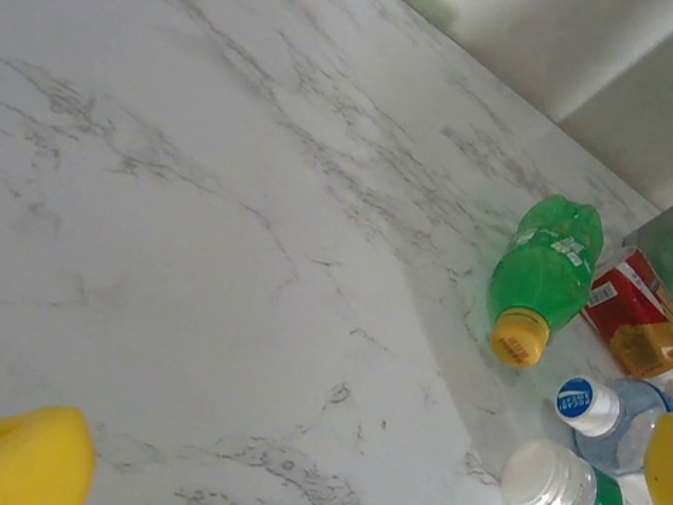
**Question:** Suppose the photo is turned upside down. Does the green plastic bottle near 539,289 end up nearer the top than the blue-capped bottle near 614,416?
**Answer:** No.

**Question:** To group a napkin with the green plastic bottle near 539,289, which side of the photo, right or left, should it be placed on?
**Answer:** Right.

